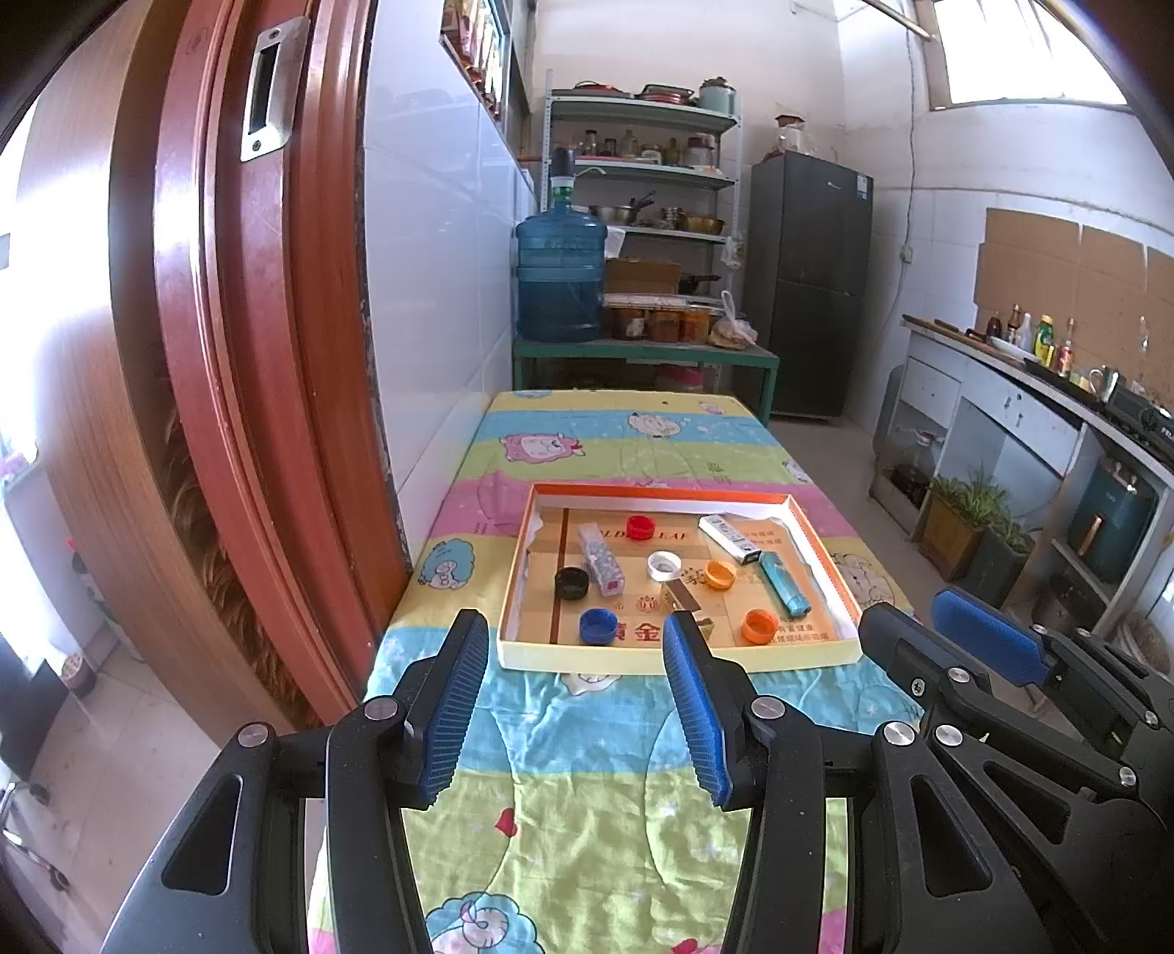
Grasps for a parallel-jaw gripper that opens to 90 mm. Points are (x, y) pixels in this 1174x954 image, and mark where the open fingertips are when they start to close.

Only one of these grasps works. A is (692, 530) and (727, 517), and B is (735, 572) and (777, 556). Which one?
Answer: B

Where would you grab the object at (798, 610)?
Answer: [[754, 580], [787, 563]]

